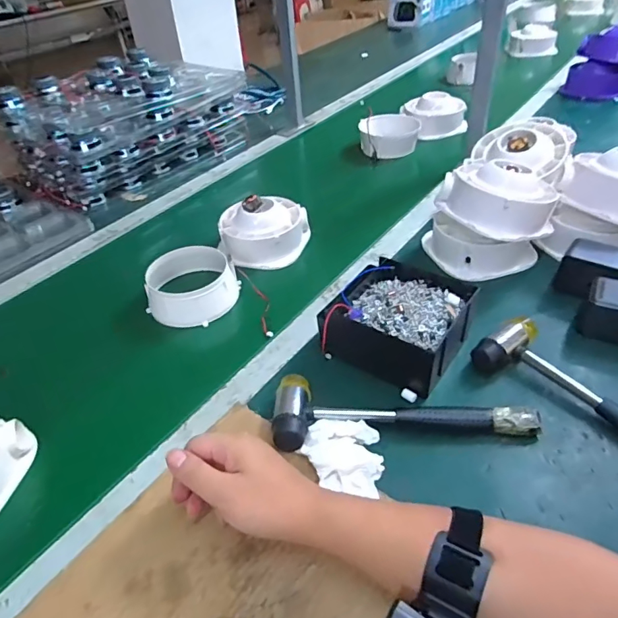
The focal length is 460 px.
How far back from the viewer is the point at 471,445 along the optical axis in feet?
1.413

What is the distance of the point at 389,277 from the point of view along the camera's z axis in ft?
1.818

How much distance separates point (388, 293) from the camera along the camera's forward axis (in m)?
0.518

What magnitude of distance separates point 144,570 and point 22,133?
0.894m

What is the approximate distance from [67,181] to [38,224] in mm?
114

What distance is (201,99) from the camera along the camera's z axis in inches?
39.81

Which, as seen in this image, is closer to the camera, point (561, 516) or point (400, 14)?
point (561, 516)

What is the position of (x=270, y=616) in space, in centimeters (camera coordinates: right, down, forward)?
(-3.0, 23.1, 33.8)

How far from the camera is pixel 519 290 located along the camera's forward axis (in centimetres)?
61.0

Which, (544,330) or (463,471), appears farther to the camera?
(544,330)

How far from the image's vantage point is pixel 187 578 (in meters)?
0.359

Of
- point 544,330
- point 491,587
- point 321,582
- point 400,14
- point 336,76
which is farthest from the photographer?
point 400,14

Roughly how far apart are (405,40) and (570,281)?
1.672m

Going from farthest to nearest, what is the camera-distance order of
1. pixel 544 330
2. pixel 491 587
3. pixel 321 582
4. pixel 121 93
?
pixel 121 93 → pixel 544 330 → pixel 321 582 → pixel 491 587

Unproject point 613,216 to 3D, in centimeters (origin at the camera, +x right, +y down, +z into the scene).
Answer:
(38.7, -11.7, 59.9)

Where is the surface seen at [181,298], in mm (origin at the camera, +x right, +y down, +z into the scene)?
(-167, -13, 591)

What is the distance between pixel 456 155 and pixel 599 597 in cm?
84.8

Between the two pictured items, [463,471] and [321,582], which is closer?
[321,582]

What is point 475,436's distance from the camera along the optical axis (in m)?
0.436

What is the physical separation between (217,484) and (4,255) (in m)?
0.633

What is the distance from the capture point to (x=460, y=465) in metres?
0.420

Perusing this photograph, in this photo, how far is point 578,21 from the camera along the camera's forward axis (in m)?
1.816

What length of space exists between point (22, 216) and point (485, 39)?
2.878 feet
